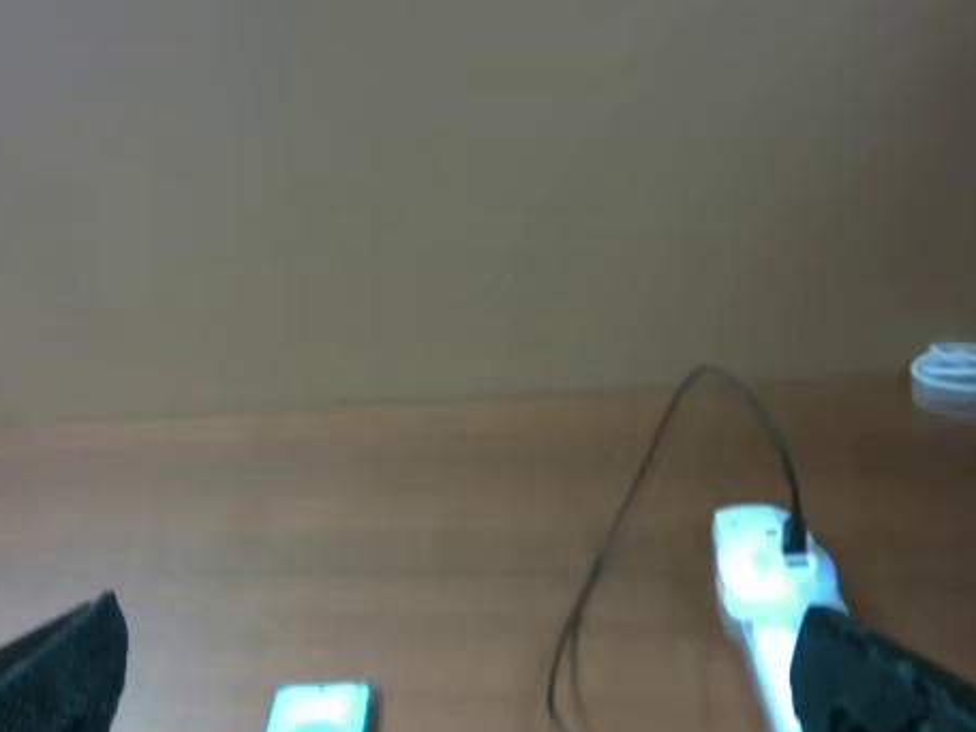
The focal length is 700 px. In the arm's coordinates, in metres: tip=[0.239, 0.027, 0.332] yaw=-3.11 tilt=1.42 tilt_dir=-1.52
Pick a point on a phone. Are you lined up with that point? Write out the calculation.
Phone: at (322, 713)
Spot straight below the gripper: below the picture
Gap right in the picture ~ -0.134 m
Gap up in the picture ~ 0.204 m
Picture right, in the arm's axes = (cos(yaw), sin(yaw)) = (cos(-3.11), sin(-3.11)) = (-1.000, -0.032)
Picture up, in the arm's axes = (-sin(yaw), cos(yaw)) = (0.032, -1.000)
Move = gap right * picture right + gap up * picture up = -0.134 * (-1.000, -0.032) + 0.204 * (0.032, -1.000) = (0.141, -0.200) m
Target = tip + move = (0.239, 0.027) + (0.141, -0.200) = (0.380, -0.173) m
Length of the move = sqrt(0.141**2 + (-0.200)**2) = 0.245 m
Lined up (within 0.02 m)? 0.245 >= 0.02, so no
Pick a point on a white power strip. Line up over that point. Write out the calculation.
White power strip: at (773, 585)
Spot straight below the gripper: below the picture
Gap right in the picture ~ 0.161 m
Gap up in the picture ~ 0.232 m
Picture right, in the arm's axes = (cos(yaw), sin(yaw)) = (cos(-3.11), sin(-3.11)) = (-1.000, -0.032)
Picture up, in the arm's axes = (-sin(yaw), cos(yaw)) = (0.032, -1.000)
Move = gap right * picture right + gap up * picture up = 0.161 * (-1.000, -0.032) + 0.232 * (0.032, -1.000) = (-0.154, -0.237) m
Target = tip + move = (0.239, 0.027) + (-0.154, -0.237) = (0.085, -0.210) m
Length of the move = sqrt((-0.154)**2 + (-0.237)**2) = 0.283 m
Lined up to begin with (within 0.02 m)? 0.283 >= 0.02, so no
